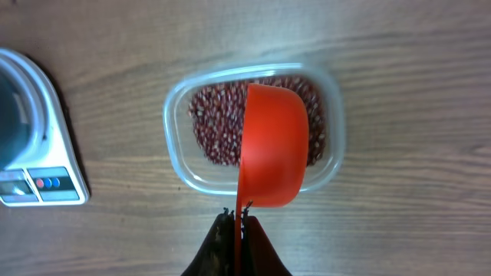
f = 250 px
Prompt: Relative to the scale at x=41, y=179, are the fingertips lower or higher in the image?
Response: Lower.

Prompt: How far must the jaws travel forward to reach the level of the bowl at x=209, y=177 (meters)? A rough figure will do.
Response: About 0.14 meters.

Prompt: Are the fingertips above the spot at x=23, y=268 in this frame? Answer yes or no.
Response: Yes.

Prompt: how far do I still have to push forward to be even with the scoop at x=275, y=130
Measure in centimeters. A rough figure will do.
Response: About 2 centimeters.

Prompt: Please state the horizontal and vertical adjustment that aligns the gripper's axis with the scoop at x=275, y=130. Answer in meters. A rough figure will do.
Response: Right: 0.01 meters, up: 0.03 meters.

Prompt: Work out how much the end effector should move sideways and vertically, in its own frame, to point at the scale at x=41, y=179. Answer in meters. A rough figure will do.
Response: Left: 0.29 meters, down: 0.13 meters.

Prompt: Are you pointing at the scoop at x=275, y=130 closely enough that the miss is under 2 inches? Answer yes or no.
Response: Yes.

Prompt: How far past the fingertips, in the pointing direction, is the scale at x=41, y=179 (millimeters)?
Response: About 218 millimeters.

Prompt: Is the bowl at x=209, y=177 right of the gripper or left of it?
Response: Left.

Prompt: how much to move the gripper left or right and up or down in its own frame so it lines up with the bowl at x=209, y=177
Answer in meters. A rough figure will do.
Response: Left: 0.04 meters, down: 0.07 meters.

